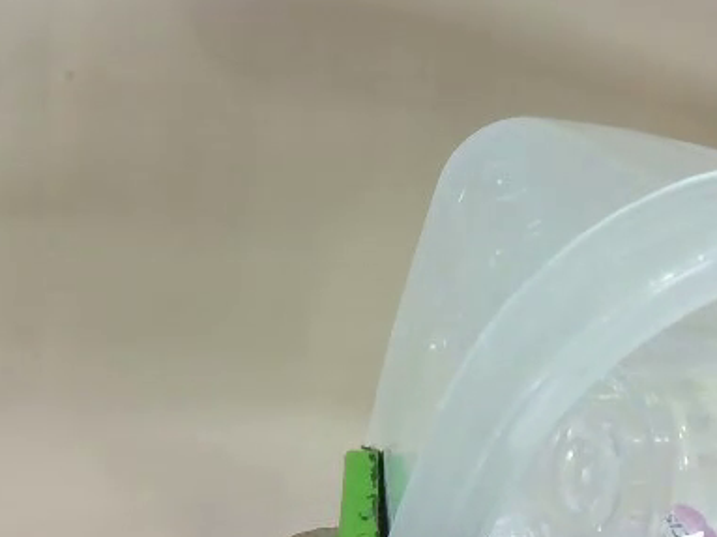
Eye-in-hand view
Input: between the tub wall at <497, 360> and the point at <43, 139> which is further from camera
[A] the point at <43, 139> [B] the tub wall at <497, 360>
Output: [A]
Input: Say the depth of the point at <521, 62>.
[A] 0.708 m [B] 0.340 m
Output: [B]
Input: So how far away from us is the point at <92, 133> in this picture?
[A] 0.311 m [B] 0.533 m
Output: [A]
Input: Distance from camera to the point at <219, 124>: does it exceed 0.45 m?
[A] Yes [B] No
Output: [B]
Input: Check if the point at <55, 68> is closer to camera than the point at <575, 328>.
[A] No [B] Yes
Output: [A]
